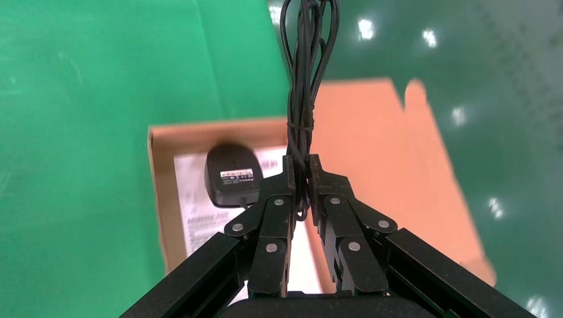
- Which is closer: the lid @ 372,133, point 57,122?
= point 57,122
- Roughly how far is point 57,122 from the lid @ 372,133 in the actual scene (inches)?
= 14.3
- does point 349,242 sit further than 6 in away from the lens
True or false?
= false
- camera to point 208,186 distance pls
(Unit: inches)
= 12.2
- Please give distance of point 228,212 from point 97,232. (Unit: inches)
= 5.0
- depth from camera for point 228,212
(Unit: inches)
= 12.9
